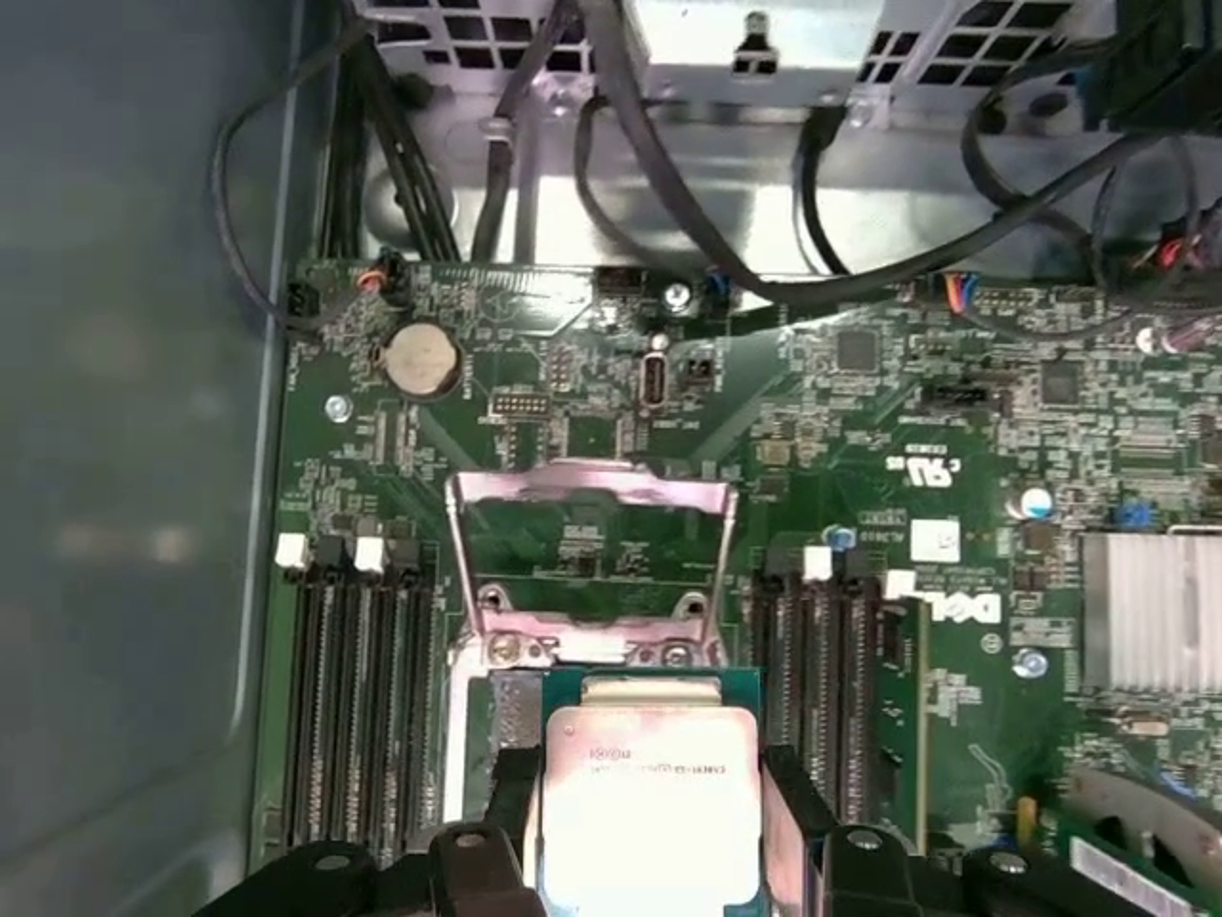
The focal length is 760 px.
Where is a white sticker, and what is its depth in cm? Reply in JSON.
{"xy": [930, 535], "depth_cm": 21.0}
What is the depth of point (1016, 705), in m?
0.21
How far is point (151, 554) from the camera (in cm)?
16.2
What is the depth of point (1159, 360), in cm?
21.4
